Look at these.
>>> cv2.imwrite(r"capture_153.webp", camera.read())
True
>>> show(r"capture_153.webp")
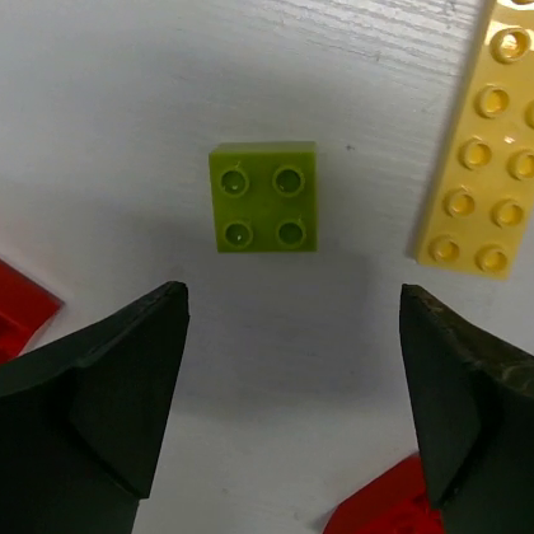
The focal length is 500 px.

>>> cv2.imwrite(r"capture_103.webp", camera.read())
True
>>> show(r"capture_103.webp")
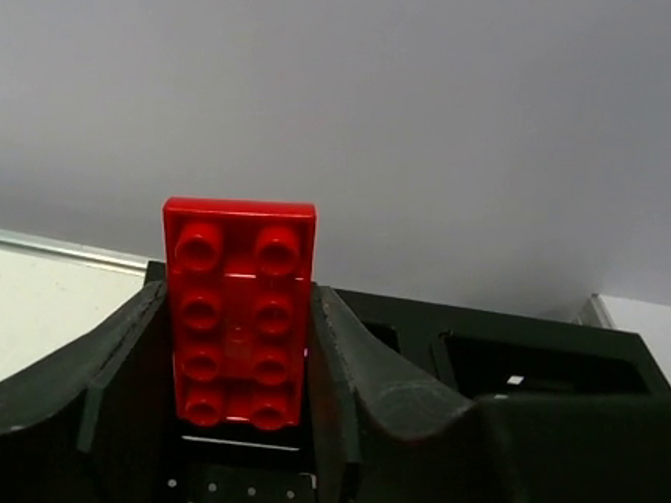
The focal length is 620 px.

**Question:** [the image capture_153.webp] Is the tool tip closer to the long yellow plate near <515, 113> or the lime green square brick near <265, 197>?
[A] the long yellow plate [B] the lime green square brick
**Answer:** [B]

